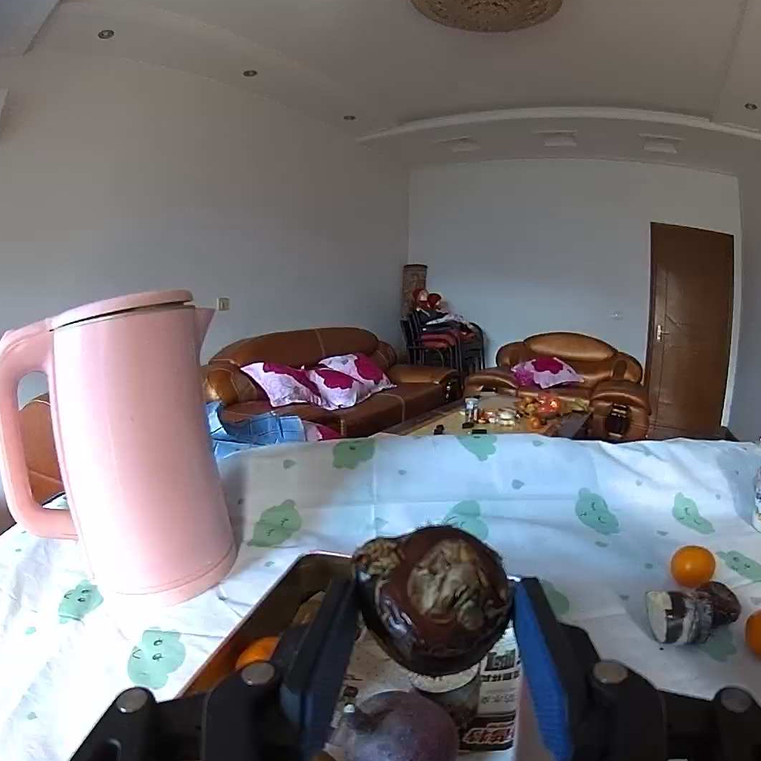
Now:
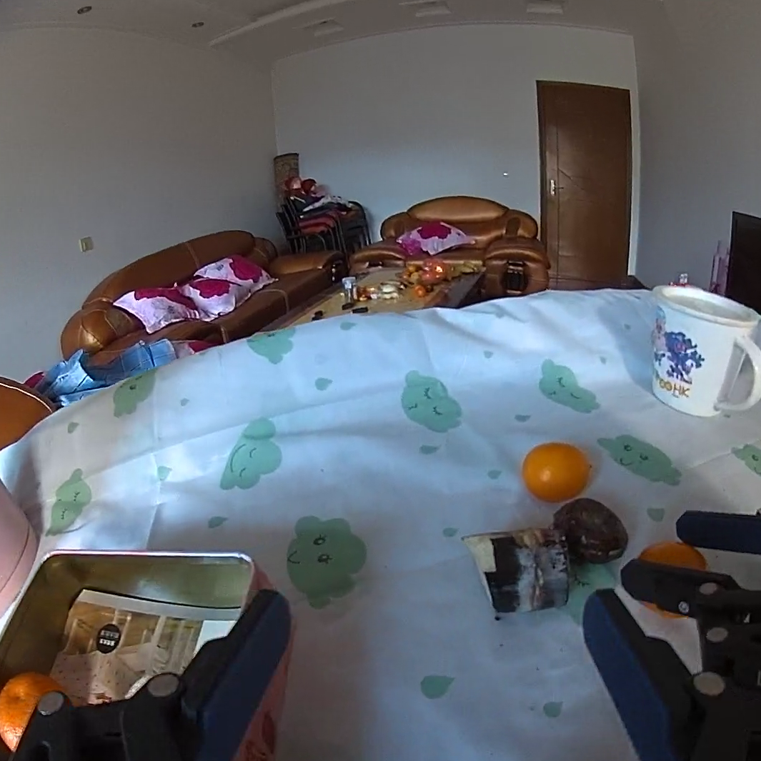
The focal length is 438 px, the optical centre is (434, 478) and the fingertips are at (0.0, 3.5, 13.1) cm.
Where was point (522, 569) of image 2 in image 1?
[687, 610]
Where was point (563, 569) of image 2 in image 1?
[709, 614]
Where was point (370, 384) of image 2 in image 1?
[553, 492]
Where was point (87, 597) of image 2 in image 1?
[321, 598]
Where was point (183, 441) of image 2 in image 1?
[401, 502]
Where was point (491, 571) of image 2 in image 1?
[669, 609]
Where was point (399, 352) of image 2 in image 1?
[575, 471]
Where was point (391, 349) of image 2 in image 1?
[569, 468]
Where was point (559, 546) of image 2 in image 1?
[707, 600]
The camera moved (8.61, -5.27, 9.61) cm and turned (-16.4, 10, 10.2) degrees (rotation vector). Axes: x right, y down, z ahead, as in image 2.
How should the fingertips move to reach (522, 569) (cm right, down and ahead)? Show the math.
In image 1: (687, 610)
Lens distortion: too large to triangulate
Estimated depth: about 17.7 cm
Right of the camera: about 3.7 cm
Down from the camera: about 3.8 cm
Offset = (right, down, depth) - fingertips = (3.7, 3.8, 17.7) - (0.0, 3.5, 13.1) = (3.7, 0.3, 4.6) cm
Would closing now pinch that exact spot? no
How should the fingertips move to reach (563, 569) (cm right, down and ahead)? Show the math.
In image 1: (709, 614)
Lens distortion: too large to triangulate
Estimated depth: about 17.7 cm
Right of the camera: about 5.5 cm
Down from the camera: about 3.8 cm
Offset = (right, down, depth) - fingertips = (5.5, 3.8, 17.7) - (0.0, 3.5, 13.1) = (5.5, 0.3, 4.6) cm
Would closing now pinch that exact spot? no
